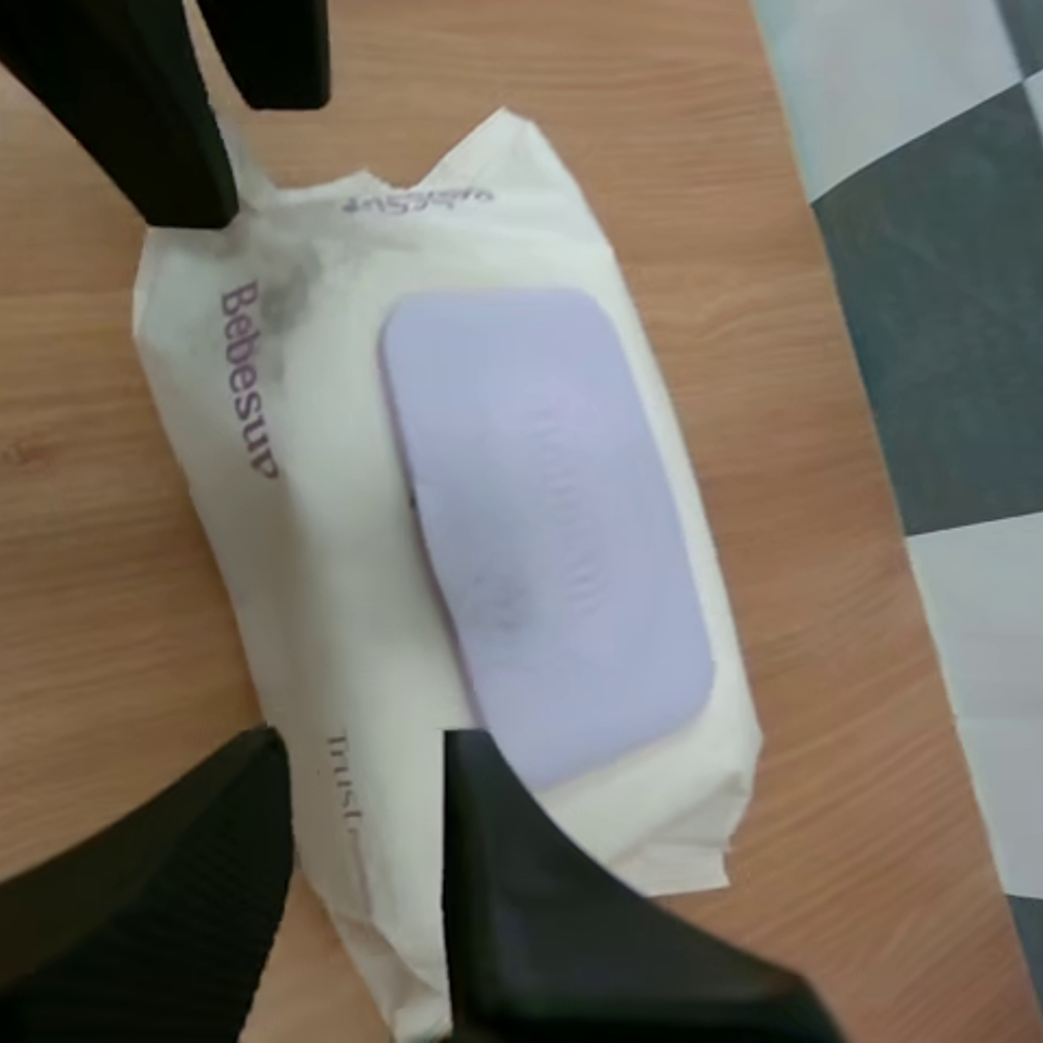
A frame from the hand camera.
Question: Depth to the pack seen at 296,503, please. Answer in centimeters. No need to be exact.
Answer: 18 centimeters

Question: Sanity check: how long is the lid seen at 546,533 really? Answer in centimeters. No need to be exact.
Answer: 11 centimeters

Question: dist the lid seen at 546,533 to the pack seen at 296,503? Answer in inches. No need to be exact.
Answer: 2 inches

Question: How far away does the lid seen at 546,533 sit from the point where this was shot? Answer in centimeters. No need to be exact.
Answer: 19 centimeters

